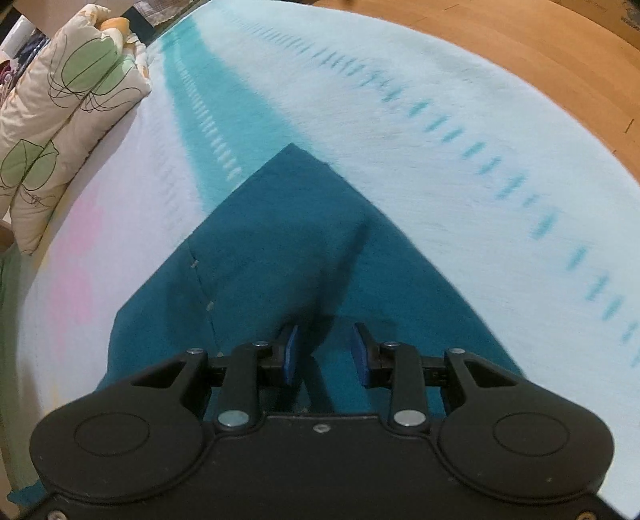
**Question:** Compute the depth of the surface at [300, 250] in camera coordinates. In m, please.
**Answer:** Approx. 0.171 m

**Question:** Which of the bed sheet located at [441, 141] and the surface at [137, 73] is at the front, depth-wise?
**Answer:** The bed sheet located at [441, 141]

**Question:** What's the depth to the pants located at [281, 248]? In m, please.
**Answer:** Approx. 0.177 m

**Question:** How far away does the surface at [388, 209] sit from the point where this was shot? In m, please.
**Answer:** Approx. 0.178 m

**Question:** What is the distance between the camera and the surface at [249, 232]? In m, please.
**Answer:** Approx. 0.189 m

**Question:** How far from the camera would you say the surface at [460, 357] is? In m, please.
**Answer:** Approx. 0.087 m

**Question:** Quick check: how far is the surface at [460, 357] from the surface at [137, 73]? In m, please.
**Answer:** Approx. 0.609 m

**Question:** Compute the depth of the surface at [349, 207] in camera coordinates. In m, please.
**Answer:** Approx. 0.173 m

